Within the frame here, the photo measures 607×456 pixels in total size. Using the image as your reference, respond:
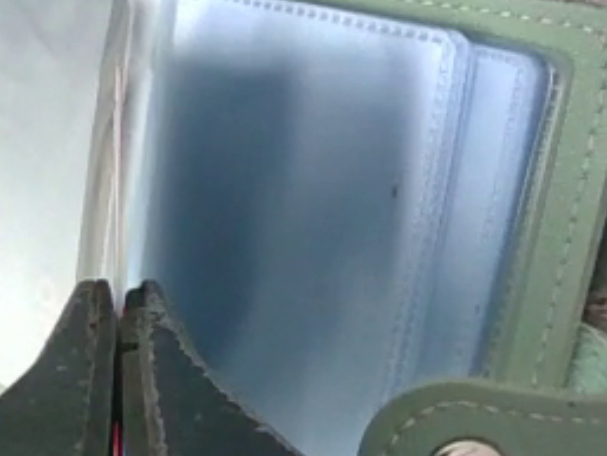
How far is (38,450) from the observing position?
84 millimetres

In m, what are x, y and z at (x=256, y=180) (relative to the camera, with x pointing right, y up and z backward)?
(-0.008, 0.008, -0.169)

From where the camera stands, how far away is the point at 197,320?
0.179 metres

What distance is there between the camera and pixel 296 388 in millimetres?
166

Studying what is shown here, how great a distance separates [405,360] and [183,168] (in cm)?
5.2

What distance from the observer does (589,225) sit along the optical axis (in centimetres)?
14.1

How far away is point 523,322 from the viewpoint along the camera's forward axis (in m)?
0.144

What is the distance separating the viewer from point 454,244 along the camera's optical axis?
149mm

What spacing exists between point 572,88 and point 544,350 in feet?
0.113

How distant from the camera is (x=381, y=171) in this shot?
15.4 centimetres

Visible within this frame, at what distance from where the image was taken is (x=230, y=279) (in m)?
0.173

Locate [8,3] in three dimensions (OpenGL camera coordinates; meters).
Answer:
(-0.061, 0.047, -0.205)

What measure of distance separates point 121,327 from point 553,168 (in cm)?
6.1

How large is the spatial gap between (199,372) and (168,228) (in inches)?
3.02

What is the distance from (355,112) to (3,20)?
0.294 ft

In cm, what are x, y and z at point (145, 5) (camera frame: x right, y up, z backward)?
(-2.9, 4.0, -18.2)

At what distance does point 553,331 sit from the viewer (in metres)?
0.141
